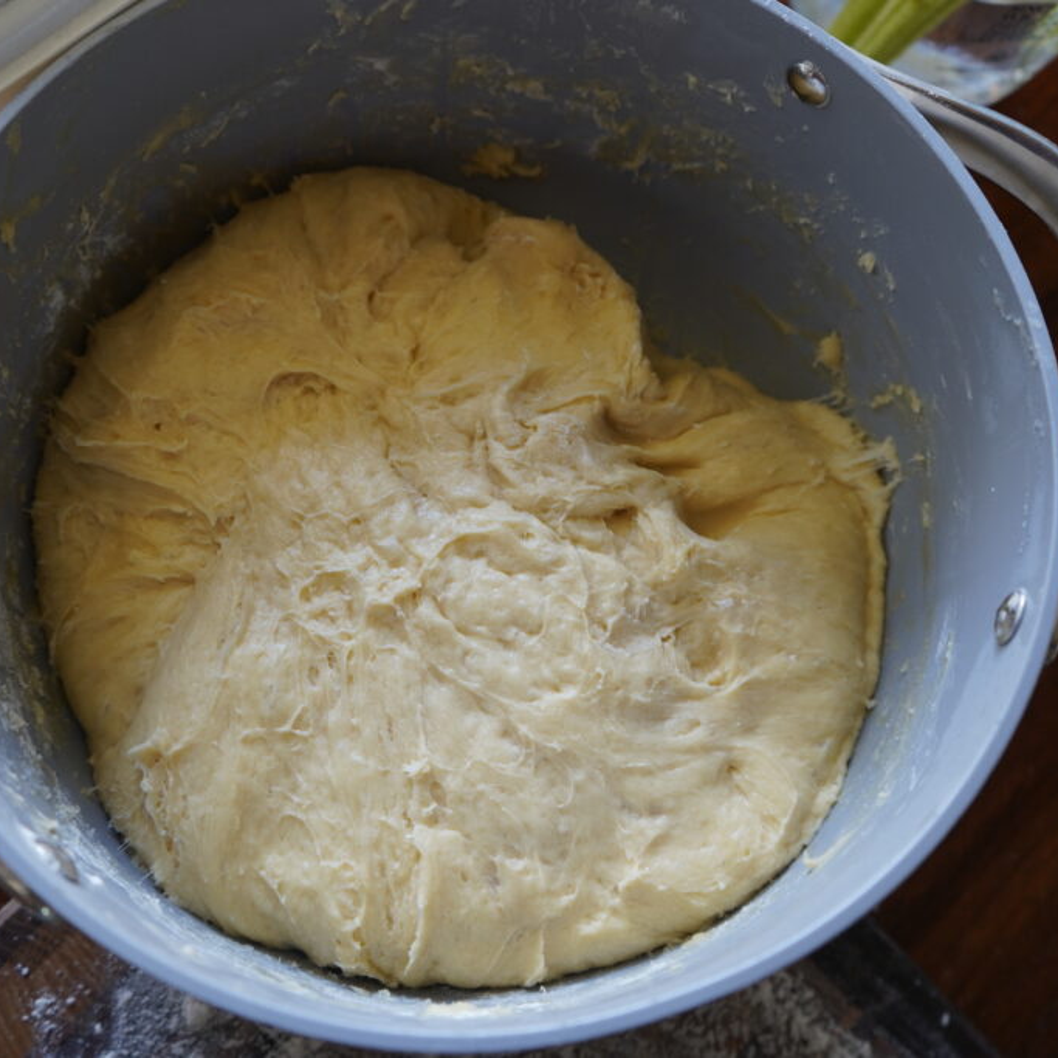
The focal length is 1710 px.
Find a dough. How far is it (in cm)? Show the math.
Position in the image: (446, 594)
Opposite edges: (79, 378), (821, 809)
Apparent span = √((821 - 79)² + (809 - 378)²) = 858 px
Physical span ≈ 21.0 cm
Depth = focal length · physical span / apparent span = 1710 · 21.0 / 858 = 41.9 cm
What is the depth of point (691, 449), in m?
0.44
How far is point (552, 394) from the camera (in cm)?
43.6
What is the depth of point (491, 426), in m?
0.43
